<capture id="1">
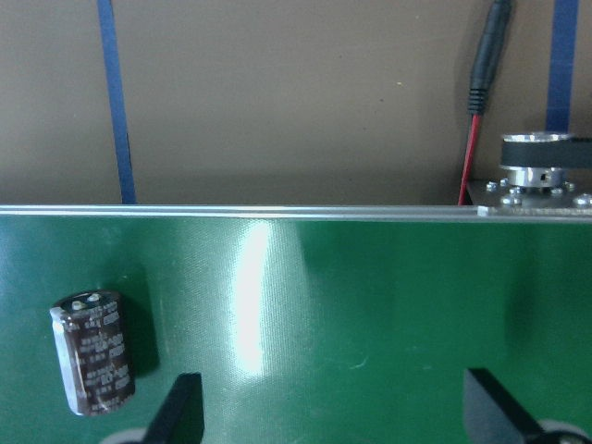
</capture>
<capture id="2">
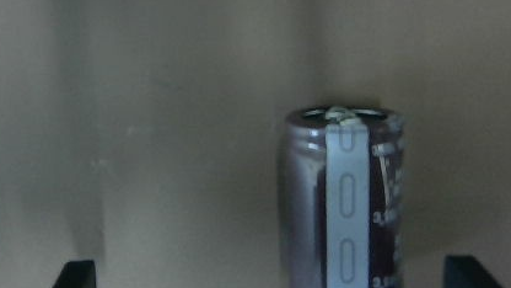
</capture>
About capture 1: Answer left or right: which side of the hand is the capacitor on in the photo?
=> Left.
